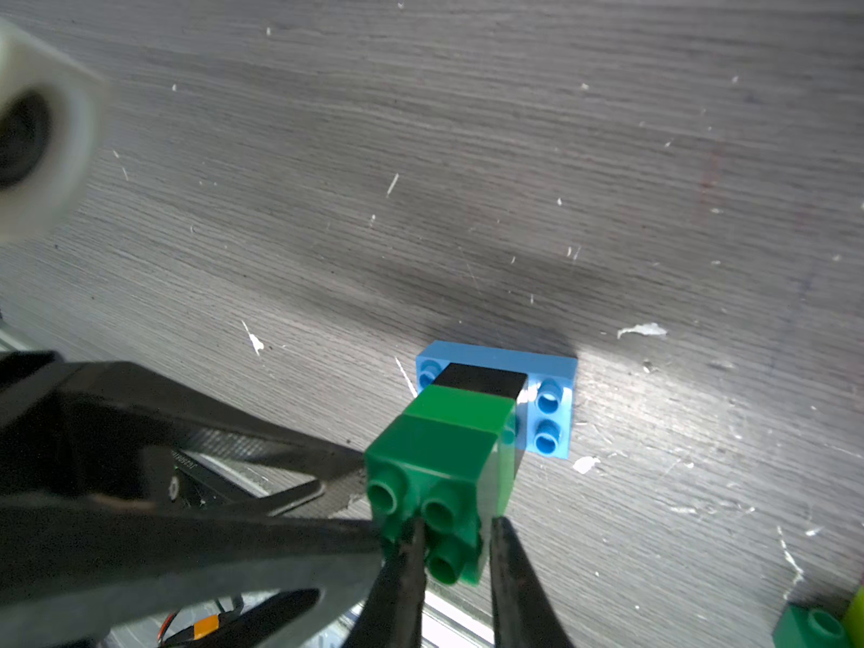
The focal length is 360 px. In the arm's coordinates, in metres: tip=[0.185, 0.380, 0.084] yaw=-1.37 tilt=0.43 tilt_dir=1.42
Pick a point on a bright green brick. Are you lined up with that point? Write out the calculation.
Bright green brick: at (435, 464)
Spot straight below the gripper: (467, 533)
Error right in the picture ≈ -0.008 m
Error up in the picture ≈ 0.019 m
Picture right, in the arm's axes = (cos(yaw), sin(yaw)) = (cos(-1.37), sin(-1.37)) = (0.199, -0.980)
Picture up, in the arm's axes = (-sin(yaw), cos(yaw)) = (0.980, 0.199)
Move = error right × picture right + error up × picture up = -0.008 × (0.199, -0.980) + 0.019 × (0.980, 0.199) = (0.017, 0.012) m
Target = tip + move = (0.185, 0.380) + (0.017, 0.012) = (0.202, 0.392) m
Length of the move = √(0.017² + 0.012²) = 0.021 m
Lined up (within 0.02 m)? 0.021 ≥ 0.02, so no
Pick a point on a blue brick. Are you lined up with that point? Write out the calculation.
Blue brick: at (550, 372)
Spot straight below the gripper: (467, 533)
Error right in the picture ≈ 0.009 m
Error up in the picture ≈ 0.022 m
Picture right, in the arm's axes = (cos(yaw), sin(yaw)) = (cos(-1.37), sin(-1.37)) = (0.199, -0.980)
Picture up, in the arm's axes = (-sin(yaw), cos(yaw)) = (0.980, 0.199)
Move = error right × picture right + error up × picture up = 0.009 × (0.199, -0.980) + 0.022 × (0.980, 0.199) = (0.023, -0.004) m
Target = tip + move = (0.185, 0.380) + (0.023, -0.004) = (0.208, 0.376) m
Length of the move = √(0.023² + (-0.004)²) = 0.023 m
Lined up (within 0.02 m)? 0.023 ≥ 0.02, so no
